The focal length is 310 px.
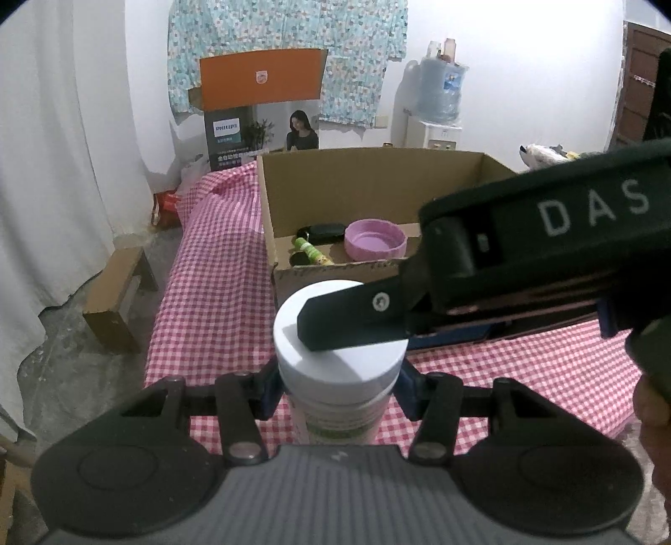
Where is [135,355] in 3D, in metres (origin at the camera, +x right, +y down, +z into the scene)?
(-0.614, 0.208, 0.783)

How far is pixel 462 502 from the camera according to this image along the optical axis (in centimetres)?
4.4

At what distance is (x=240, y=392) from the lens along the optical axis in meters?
0.089

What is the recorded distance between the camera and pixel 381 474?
5.5 cm

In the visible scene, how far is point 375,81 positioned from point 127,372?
6.282 feet

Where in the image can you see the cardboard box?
(344,273)

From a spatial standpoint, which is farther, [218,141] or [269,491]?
[218,141]

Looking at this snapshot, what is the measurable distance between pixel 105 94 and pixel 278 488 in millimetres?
1537

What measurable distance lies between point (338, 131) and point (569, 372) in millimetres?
1877

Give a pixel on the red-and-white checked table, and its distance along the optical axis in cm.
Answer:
(218, 268), 34.8 cm

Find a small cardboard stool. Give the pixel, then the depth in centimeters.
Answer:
(118, 294), 72.6 centimeters

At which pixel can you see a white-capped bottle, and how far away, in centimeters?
(340, 356), 10.2 centimeters

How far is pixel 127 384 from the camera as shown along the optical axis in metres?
0.712

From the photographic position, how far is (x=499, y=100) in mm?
1722

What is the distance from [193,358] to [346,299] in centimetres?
22.2

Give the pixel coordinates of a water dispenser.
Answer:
[436, 109]

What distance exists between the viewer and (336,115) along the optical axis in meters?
1.708

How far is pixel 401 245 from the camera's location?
35.4 centimetres

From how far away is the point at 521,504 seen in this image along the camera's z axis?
0.039 metres

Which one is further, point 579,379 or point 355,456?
point 579,379

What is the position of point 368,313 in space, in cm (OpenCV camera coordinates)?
(0.8, 0.7, 8.2)
